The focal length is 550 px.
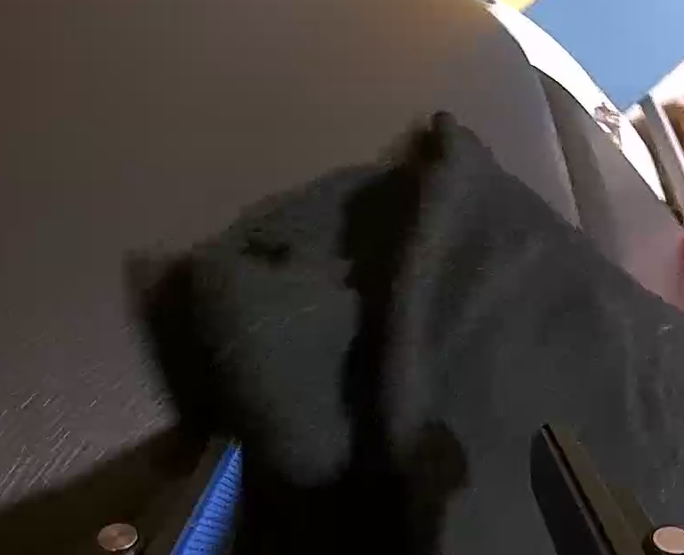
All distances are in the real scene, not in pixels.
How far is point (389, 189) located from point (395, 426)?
94mm

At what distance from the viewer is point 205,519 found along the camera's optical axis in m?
0.088

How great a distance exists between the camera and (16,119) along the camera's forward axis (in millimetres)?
122

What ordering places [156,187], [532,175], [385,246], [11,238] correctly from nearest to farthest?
[11,238] < [156,187] < [385,246] < [532,175]

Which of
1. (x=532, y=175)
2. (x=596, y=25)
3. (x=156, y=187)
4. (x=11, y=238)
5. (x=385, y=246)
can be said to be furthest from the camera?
(x=596, y=25)

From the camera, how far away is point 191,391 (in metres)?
0.126

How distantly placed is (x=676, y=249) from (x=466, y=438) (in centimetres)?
50.6

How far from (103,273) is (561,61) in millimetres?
901

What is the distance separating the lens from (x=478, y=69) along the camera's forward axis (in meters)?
0.330

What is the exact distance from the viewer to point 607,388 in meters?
0.211

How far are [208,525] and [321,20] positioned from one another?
217 millimetres

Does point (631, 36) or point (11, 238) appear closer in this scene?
point (11, 238)

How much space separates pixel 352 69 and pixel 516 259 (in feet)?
0.356

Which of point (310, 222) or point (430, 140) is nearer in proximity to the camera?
point (310, 222)

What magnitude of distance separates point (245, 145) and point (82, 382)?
93 mm

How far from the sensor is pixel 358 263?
16.8 centimetres

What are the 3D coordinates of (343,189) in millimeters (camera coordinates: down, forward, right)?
(-30, 188, 0)

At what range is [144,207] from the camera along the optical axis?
13.8 centimetres

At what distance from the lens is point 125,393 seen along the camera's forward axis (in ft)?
0.380

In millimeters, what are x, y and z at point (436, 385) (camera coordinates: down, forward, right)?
(32, 156, 27)

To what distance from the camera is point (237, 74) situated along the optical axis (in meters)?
0.183

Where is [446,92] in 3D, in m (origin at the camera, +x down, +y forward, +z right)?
(-0.101, 0.282, 0.055)

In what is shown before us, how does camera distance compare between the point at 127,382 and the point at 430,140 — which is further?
the point at 430,140
